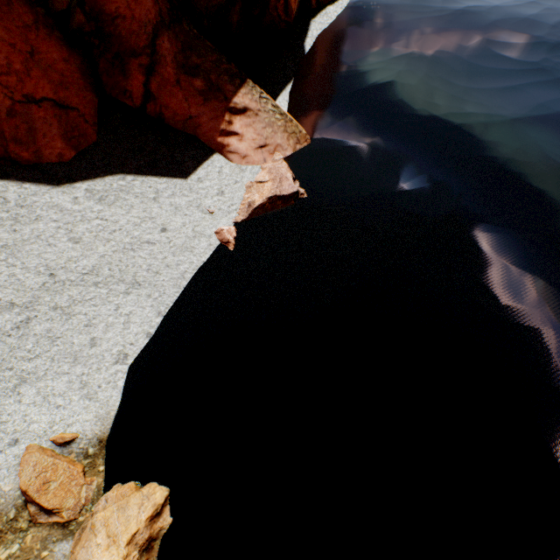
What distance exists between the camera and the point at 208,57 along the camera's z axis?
10.8 m

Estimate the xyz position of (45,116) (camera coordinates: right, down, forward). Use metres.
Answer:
(-6.99, -4.88, 8.37)

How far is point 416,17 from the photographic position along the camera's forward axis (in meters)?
17.6

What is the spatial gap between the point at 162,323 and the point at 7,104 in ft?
24.9

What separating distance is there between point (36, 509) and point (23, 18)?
13.0 meters

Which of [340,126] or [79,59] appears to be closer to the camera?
[79,59]

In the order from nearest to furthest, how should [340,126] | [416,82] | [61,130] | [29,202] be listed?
[29,202] < [61,130] < [340,126] < [416,82]

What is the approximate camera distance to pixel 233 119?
10609mm

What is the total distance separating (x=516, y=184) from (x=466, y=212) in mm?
2445

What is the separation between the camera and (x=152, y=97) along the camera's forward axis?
32.8 feet

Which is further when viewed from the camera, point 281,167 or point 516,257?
point 281,167

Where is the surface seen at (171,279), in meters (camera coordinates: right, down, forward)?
(-3.16, -0.01, 8.18)

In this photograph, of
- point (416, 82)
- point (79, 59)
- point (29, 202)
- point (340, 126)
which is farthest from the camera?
point (416, 82)

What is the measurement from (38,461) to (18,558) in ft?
4.91

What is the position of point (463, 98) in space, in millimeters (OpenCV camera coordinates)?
(8311, -8232, 12695)

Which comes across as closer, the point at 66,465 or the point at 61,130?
the point at 66,465

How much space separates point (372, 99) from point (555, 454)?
552 inches

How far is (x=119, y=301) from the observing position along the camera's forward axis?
7570 millimetres

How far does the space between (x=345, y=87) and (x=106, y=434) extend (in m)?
16.3

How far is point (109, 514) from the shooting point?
516 cm

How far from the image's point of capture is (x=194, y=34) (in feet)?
35.7

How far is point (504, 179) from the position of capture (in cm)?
988

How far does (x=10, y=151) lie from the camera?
795cm
